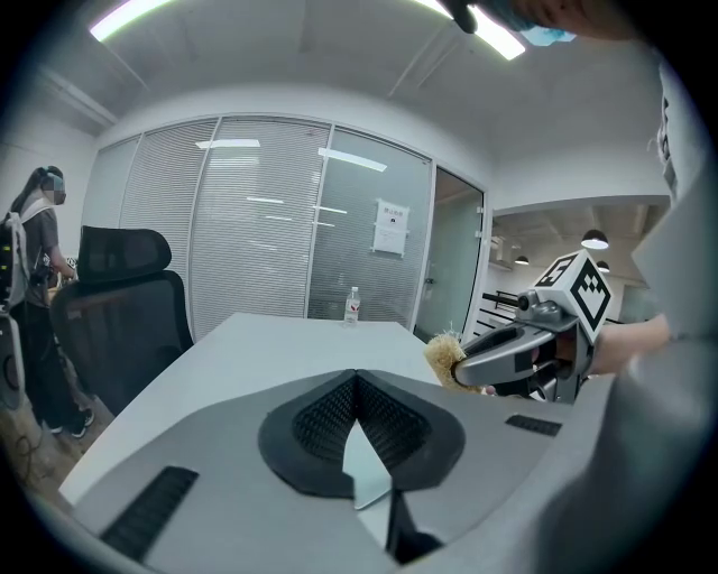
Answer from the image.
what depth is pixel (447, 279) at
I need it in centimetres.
215 cm
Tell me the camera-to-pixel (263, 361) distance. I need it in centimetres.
47 cm
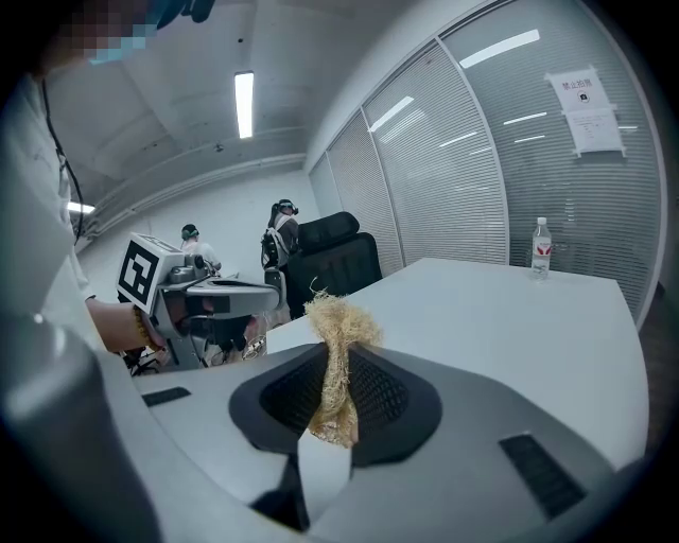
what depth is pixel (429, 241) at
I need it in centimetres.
134 cm
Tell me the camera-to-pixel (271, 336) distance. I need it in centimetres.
55 cm
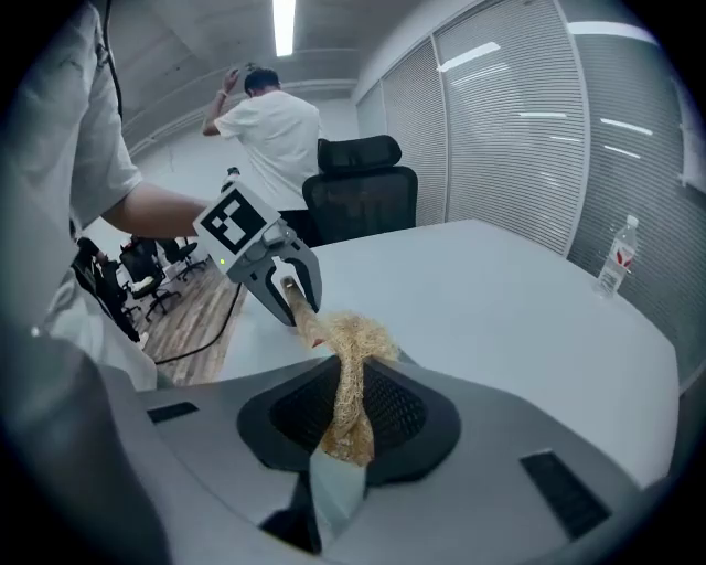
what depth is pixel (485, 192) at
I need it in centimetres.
93 cm
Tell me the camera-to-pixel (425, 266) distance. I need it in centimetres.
41 cm
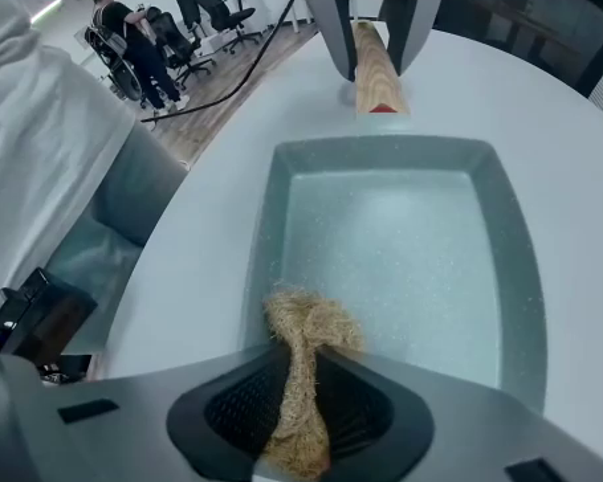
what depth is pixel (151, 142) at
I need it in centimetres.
27 cm
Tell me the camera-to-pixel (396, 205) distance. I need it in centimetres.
13 cm
